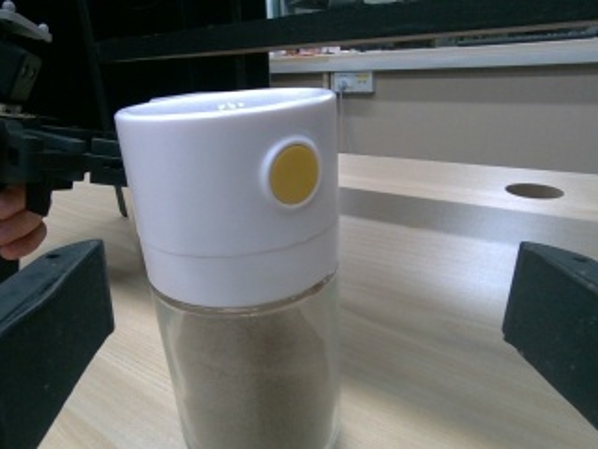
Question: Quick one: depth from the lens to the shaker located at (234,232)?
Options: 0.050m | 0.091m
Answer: 0.091m

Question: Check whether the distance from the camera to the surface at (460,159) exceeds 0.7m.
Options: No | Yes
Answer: Yes

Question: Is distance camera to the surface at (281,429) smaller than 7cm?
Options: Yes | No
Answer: No

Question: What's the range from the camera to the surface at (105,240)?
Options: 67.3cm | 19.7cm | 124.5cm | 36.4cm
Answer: 36.4cm

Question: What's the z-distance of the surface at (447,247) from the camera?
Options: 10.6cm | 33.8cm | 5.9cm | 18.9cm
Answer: 33.8cm

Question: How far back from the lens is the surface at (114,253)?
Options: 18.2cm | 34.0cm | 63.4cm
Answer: 34.0cm

